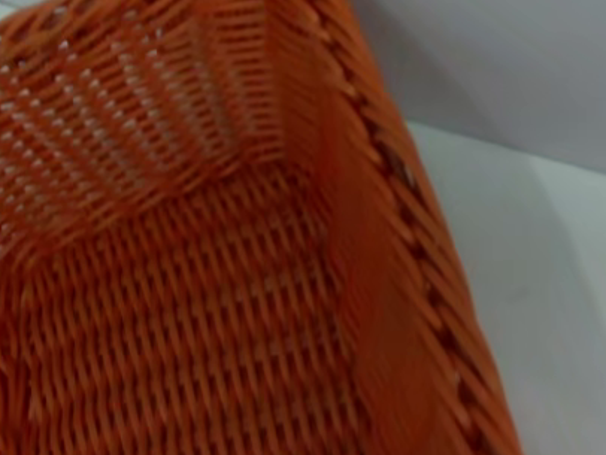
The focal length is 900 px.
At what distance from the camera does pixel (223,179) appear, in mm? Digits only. 349
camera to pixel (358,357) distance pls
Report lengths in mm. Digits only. 293
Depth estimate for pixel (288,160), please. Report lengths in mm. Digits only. 341
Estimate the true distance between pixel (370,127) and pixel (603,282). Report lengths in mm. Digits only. 95
